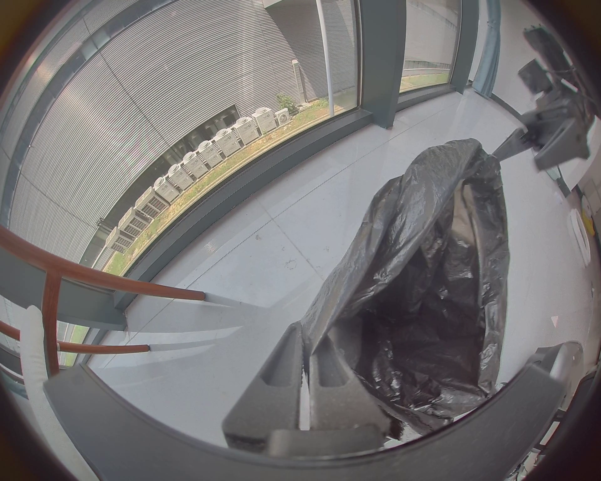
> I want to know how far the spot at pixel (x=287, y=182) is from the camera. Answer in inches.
The spot at pixel (x=287, y=182) sits about 21 in away.
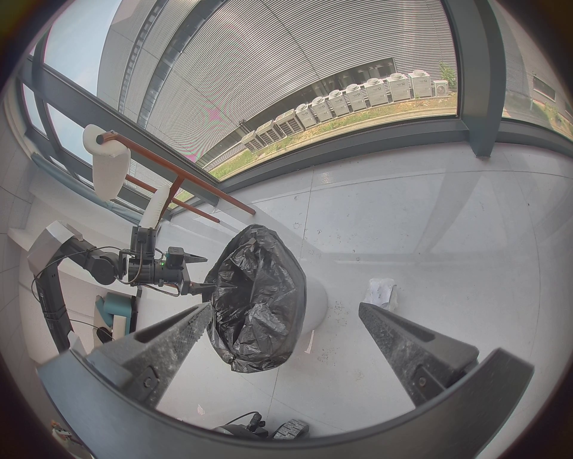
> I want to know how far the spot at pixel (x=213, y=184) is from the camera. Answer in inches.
The spot at pixel (x=213, y=184) sits about 42 in away.
